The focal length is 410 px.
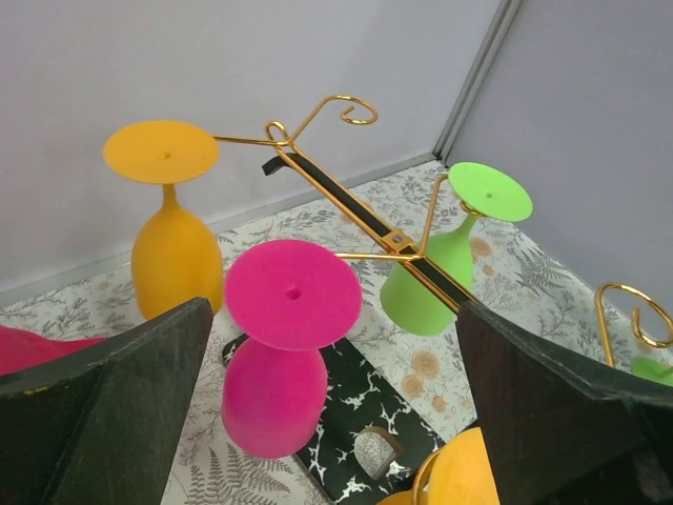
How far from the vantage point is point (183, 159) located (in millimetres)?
284

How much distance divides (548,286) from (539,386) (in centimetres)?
69.2

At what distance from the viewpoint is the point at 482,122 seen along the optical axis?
2.795 ft

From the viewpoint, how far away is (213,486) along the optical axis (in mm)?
407

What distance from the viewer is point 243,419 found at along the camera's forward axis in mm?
289

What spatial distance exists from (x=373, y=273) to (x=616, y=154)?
0.461 m

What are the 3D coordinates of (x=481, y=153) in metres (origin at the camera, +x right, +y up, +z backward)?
(0.306, 0.227, -0.880)

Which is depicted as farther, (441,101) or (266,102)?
(441,101)

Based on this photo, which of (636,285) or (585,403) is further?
(636,285)

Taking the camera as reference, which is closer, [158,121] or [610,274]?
[158,121]

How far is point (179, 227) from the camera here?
32.5cm

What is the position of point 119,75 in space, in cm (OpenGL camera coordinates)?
(-22.3, 18.6, -41.1)

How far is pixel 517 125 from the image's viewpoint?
2.607 feet

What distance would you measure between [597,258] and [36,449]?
34.81 inches

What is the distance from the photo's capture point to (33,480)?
6.7 centimetres

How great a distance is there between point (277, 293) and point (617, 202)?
72.1 centimetres

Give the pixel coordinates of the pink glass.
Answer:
(274, 389)

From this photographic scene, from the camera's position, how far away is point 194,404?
456mm
